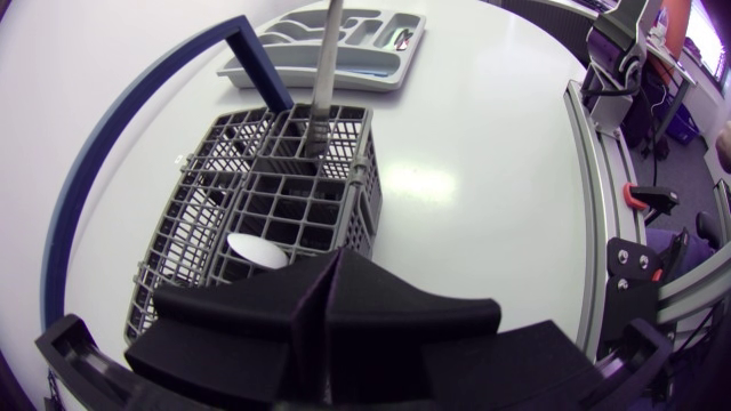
Q: Of the two, point (412, 203) and point (418, 10), which one is farther back?
A: Point (418, 10)
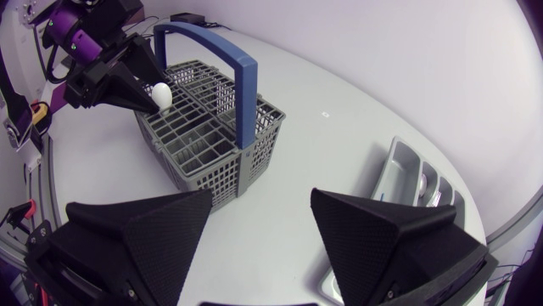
Q: Of the two, point (170, 61) and point (292, 155), which one is farther back?
A: Point (170, 61)
